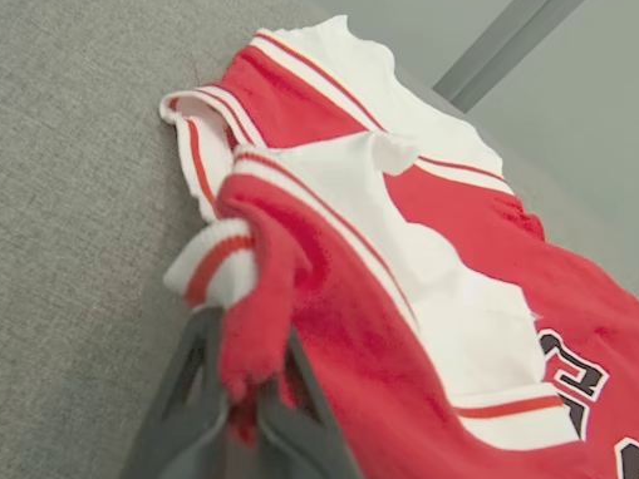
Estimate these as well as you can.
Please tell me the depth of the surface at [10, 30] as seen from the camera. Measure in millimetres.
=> 194
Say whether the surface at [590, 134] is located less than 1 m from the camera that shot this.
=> Yes.
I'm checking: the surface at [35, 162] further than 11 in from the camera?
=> No.
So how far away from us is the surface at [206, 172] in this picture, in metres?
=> 0.200
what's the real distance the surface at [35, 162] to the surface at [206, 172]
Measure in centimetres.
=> 5.5
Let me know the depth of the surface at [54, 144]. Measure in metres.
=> 0.175
